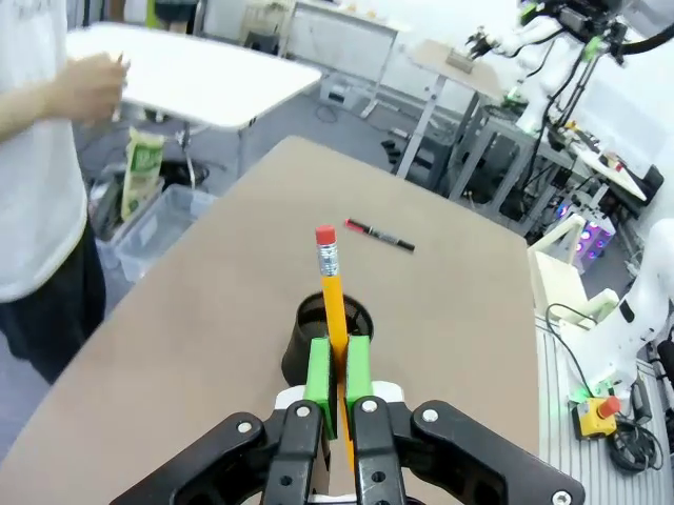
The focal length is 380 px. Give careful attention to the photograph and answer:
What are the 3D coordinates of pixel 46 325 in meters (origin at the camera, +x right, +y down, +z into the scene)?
(-0.585, 0.130, 0.597)

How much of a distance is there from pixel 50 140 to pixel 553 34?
232.8 centimetres

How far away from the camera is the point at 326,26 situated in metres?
3.65

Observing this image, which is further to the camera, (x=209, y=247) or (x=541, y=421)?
(x=541, y=421)

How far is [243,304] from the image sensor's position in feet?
1.62

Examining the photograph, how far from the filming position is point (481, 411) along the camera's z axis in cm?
47.1

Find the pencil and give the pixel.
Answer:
(330, 284)

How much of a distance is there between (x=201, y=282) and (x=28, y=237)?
1.016ft

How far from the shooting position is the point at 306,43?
12.551 ft

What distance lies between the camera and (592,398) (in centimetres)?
63.4

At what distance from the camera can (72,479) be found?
0.894ft

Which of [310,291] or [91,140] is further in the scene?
[91,140]

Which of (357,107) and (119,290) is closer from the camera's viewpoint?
(119,290)

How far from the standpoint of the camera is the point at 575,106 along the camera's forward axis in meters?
2.16

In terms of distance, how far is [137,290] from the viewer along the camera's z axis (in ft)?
1.50

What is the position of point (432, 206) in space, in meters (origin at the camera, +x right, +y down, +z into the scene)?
(0.197, -0.115, 0.797)

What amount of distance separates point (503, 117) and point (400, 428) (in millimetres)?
2450

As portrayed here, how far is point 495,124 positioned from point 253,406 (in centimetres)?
212.6

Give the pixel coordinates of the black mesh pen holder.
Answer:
[328, 334]
